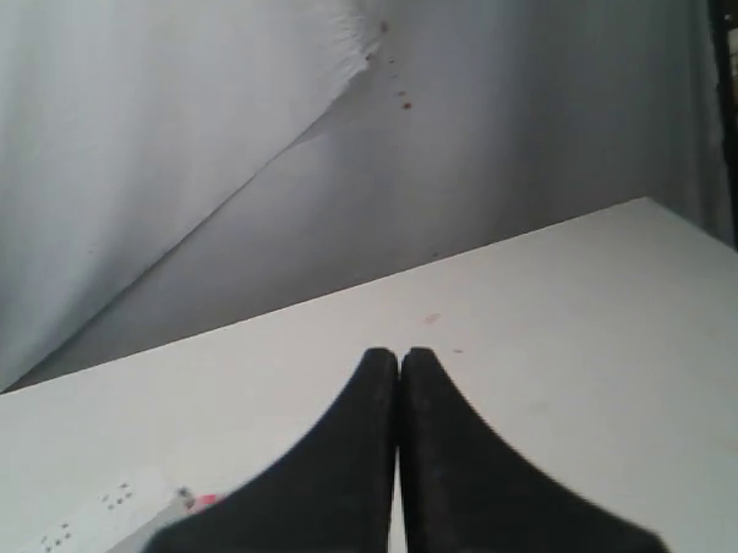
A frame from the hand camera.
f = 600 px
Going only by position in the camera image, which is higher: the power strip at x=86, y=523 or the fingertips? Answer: The fingertips
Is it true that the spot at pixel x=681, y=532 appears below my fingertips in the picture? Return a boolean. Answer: True
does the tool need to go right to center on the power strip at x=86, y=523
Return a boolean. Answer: False
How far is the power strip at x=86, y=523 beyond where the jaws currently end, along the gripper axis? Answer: Roughly 23.2 cm
